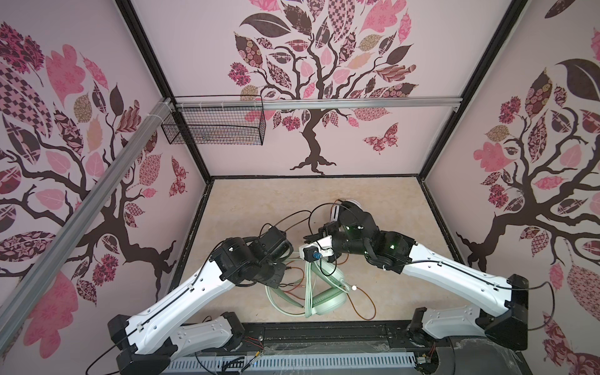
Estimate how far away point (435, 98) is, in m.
0.938
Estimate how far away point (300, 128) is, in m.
1.064
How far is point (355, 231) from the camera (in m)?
0.511
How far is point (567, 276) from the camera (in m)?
0.594
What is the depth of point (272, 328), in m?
0.786
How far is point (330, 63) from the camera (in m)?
0.838
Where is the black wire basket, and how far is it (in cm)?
(209, 116), 94.5 cm
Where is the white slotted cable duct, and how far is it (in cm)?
(216, 363), 71.5 cm
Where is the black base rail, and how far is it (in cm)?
(372, 336), 77.4 cm
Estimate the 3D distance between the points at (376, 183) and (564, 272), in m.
0.743
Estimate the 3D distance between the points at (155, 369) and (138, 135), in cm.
66.2
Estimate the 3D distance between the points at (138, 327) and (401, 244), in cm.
52.5
